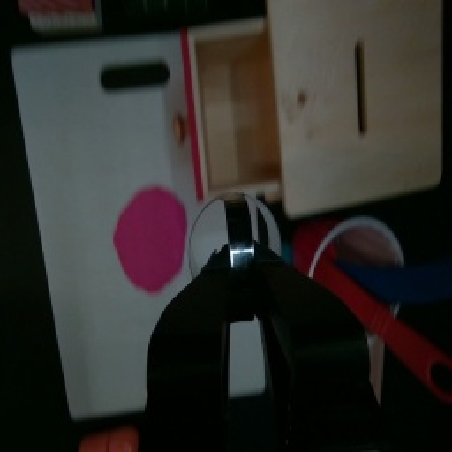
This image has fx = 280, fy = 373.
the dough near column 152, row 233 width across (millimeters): 87
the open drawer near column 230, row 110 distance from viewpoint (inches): 13.0
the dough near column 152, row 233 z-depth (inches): 13.7
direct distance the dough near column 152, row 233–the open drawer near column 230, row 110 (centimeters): 14.9
